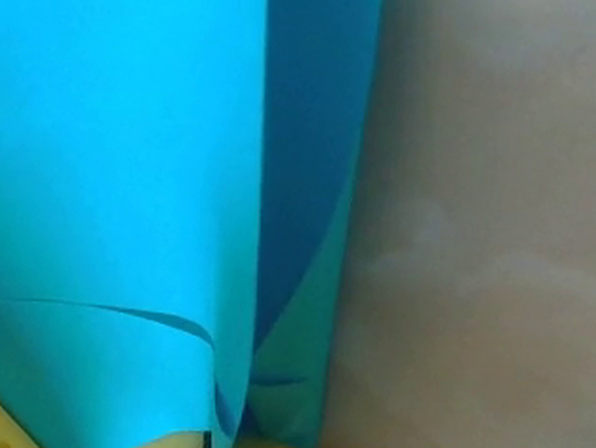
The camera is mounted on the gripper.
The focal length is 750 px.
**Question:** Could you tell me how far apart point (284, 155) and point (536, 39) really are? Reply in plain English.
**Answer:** They're about 2.5 cm apart.

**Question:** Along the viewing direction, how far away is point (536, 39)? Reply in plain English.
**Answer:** I'd say 6.3 cm.

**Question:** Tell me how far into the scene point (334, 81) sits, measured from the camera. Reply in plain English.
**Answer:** The depth is 7.2 cm.

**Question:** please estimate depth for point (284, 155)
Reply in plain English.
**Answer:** Roughly 7.4 cm.

